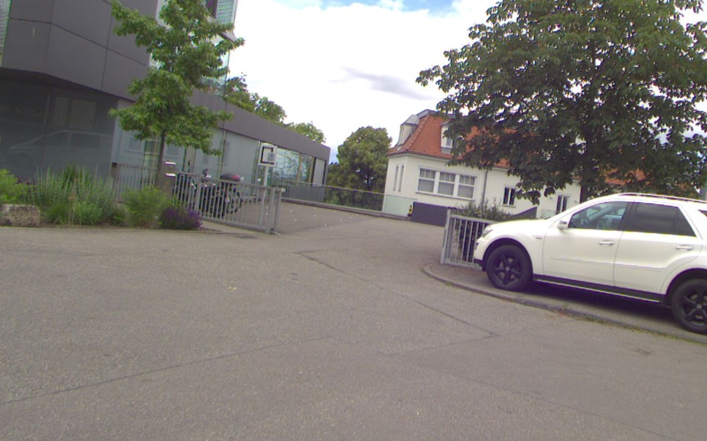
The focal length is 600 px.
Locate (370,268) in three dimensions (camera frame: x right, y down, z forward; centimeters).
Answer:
(34, 83, 1105)

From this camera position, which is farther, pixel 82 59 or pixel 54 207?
pixel 82 59

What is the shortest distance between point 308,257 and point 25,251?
4759 mm

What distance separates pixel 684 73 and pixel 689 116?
167 cm

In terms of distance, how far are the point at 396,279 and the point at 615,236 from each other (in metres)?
3.58

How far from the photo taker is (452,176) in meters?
39.9

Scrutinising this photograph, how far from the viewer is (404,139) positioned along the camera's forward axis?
42.4m

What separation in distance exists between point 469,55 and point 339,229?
9.55 metres

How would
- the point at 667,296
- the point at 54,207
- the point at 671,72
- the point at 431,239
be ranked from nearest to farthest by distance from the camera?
the point at 667,296, the point at 671,72, the point at 54,207, the point at 431,239

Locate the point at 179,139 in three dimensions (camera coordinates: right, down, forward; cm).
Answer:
(-350, -163, 1286)

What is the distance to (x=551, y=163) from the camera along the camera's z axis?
1198 cm

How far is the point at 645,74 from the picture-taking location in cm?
1038

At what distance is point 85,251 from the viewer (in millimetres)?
8740

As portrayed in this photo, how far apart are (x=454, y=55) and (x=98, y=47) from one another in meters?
8.88

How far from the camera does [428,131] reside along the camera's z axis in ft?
130

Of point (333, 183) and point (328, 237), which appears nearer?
point (328, 237)

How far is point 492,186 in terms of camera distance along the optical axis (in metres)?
39.8

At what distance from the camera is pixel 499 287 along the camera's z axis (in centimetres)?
958

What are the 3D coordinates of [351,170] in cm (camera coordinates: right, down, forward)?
(-14, -572, 7129)

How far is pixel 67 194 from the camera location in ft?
41.8

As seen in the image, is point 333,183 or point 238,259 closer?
point 238,259

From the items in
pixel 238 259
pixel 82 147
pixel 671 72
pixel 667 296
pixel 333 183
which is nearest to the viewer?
pixel 667 296

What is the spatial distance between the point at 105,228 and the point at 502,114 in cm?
870
